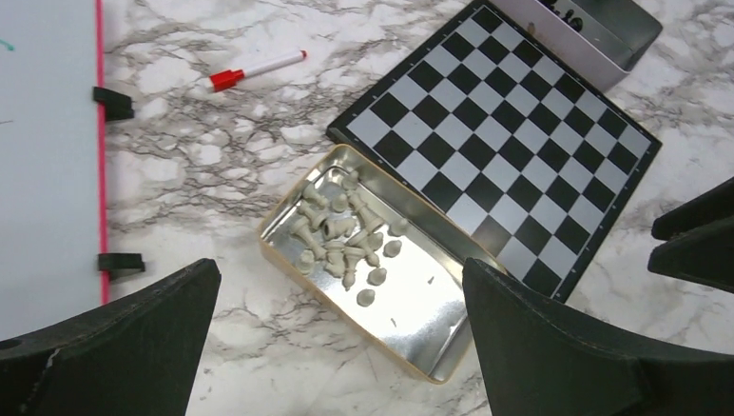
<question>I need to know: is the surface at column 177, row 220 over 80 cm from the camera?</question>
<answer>no</answer>
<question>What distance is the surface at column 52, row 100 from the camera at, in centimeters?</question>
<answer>31.5 cm</answer>
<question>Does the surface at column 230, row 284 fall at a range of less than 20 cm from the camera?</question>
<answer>no</answer>
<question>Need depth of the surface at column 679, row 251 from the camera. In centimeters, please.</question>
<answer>22.4 cm</answer>
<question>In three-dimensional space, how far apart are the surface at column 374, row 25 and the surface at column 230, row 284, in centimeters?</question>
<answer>33.1 cm</answer>
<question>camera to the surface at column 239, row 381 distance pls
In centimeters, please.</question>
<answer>32.5 cm</answer>
